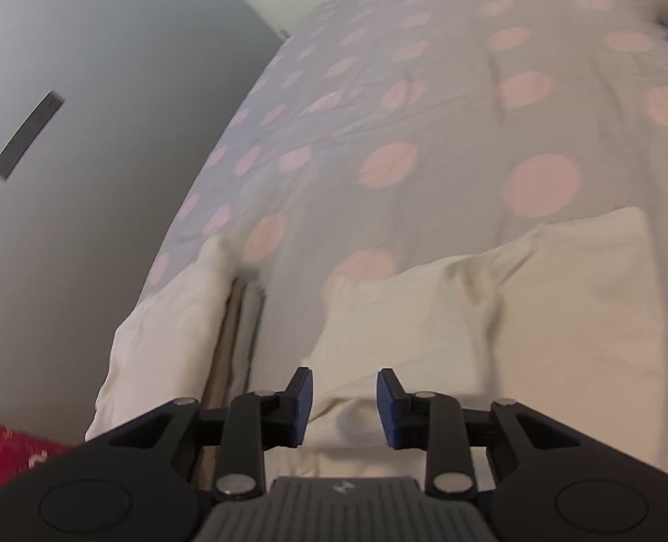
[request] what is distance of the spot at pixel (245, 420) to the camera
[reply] Somewhere near 3.3in.
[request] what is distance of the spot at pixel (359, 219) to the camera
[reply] Somewhere near 15.4in.
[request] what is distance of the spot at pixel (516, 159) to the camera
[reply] Somewhere near 12.1in.
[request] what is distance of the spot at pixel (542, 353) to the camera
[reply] Somewhere near 8.0in.
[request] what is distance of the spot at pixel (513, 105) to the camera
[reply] Somewhere near 13.6in.
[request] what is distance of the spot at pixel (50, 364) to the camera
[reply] Somewhere near 43.9in.
